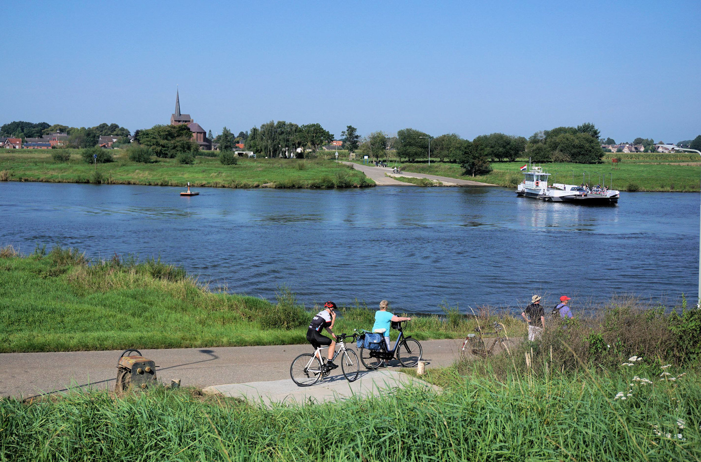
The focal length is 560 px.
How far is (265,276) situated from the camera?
26.7 metres

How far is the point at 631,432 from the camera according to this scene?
493 centimetres

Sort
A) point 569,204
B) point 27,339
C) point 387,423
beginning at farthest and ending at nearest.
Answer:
1. point 569,204
2. point 27,339
3. point 387,423

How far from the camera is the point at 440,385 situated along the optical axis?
897 cm

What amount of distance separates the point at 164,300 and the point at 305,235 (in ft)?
82.1

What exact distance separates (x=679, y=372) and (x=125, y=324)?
39.9 feet

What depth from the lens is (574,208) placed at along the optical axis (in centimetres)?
7162

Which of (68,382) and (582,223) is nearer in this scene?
(68,382)

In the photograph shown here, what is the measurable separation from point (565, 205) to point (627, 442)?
7445 cm

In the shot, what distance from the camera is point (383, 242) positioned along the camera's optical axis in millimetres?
38969

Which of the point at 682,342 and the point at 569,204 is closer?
the point at 682,342

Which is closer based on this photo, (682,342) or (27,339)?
(682,342)

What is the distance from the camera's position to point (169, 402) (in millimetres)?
6559

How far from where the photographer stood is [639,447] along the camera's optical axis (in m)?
4.68

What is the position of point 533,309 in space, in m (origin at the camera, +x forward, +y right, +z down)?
(13.12, 4.28, 1.83)

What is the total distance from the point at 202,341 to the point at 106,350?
2.07 metres

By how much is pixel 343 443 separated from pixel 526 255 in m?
31.8

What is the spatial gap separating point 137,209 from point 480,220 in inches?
1327

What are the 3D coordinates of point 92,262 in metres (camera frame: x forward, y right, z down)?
(22.41, -10.29, 1.26)

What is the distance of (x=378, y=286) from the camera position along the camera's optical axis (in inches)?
974

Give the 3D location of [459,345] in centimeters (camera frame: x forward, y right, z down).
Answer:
(1406, 274, 286)

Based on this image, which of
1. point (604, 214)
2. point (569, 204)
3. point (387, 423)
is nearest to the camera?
point (387, 423)

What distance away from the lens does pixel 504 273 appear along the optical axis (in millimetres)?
28703
